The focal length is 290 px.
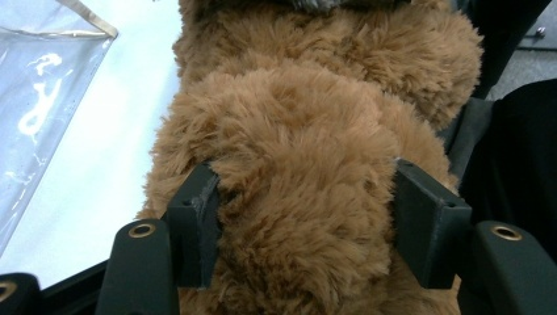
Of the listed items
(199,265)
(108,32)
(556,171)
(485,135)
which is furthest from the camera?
(485,135)

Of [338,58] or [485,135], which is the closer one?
[338,58]

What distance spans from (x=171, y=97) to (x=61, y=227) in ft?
0.422

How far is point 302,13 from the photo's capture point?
0.484 feet

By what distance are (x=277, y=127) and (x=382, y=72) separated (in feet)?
0.231

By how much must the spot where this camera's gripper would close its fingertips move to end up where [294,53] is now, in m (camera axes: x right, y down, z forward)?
(-0.002, -0.058, 0.024)

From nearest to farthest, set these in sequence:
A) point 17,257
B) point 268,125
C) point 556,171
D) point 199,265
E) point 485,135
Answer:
1. point 199,265
2. point 268,125
3. point 17,257
4. point 556,171
5. point 485,135

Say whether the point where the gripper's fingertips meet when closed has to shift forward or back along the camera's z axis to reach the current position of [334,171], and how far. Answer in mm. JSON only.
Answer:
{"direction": "back", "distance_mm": 27}

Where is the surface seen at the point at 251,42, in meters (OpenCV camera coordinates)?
(-0.014, -0.058, 0.144)

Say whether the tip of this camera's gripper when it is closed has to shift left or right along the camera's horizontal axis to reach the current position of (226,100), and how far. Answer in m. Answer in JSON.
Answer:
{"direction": "left", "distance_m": 0.028}

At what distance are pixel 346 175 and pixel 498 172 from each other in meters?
0.264

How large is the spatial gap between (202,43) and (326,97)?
0.316 feet

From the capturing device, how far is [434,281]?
7.2cm

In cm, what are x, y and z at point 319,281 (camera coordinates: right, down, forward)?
(1.1, 3.5, 7.9)

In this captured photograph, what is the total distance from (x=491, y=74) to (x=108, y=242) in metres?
0.545

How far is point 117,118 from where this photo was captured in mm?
243

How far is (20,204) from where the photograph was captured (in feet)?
0.695

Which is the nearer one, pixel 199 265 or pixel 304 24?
pixel 199 265

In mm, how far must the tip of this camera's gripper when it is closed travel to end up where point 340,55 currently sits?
67

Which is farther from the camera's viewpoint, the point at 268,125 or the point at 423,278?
the point at 268,125

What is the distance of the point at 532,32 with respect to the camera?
1099mm

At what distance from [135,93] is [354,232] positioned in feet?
0.790

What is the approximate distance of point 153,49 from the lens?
0.913 feet

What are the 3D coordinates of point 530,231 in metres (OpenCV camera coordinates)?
(0.200, 0.059, 0.225)

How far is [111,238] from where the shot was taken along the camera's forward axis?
19.6 cm

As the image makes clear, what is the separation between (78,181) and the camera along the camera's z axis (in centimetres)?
21.8

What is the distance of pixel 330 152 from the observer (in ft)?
0.293
